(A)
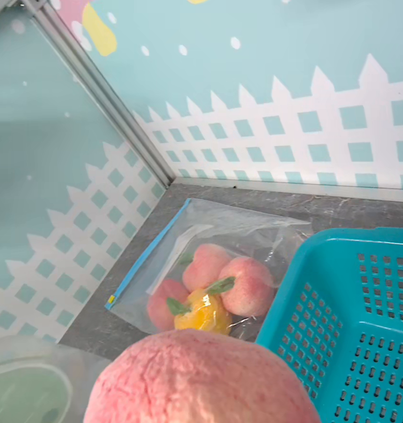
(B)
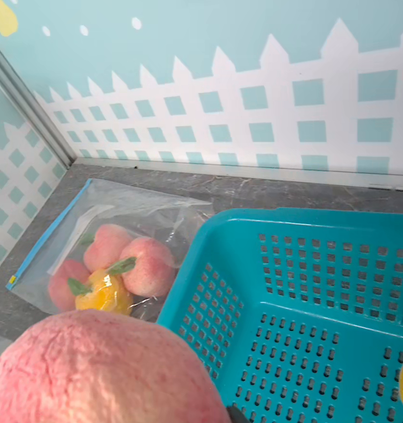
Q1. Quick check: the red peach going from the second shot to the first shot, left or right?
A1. right

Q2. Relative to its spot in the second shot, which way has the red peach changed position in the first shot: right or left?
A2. right

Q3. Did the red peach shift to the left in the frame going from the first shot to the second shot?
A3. yes

